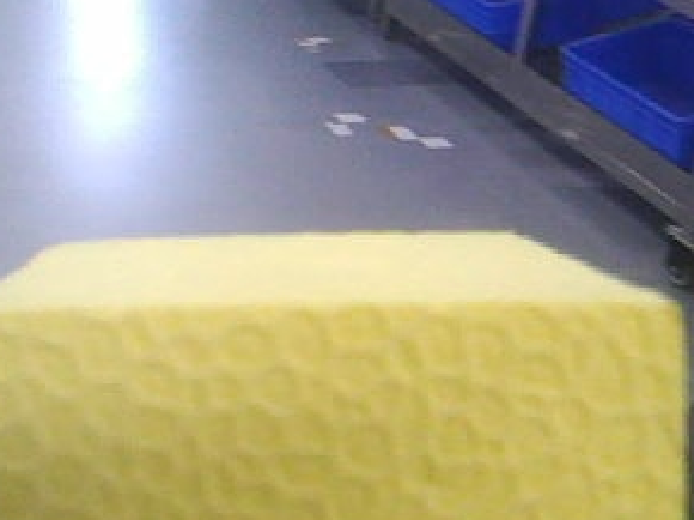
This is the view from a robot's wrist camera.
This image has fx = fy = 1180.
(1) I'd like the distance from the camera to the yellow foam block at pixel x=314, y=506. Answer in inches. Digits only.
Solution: 3.2
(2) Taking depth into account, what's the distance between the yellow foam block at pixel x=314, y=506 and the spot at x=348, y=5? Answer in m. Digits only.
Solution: 3.528
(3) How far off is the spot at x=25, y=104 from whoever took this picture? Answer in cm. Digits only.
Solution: 257.4
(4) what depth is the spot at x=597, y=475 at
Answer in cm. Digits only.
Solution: 8.6
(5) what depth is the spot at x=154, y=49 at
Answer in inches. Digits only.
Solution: 117.0
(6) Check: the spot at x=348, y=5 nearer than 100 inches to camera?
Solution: No.
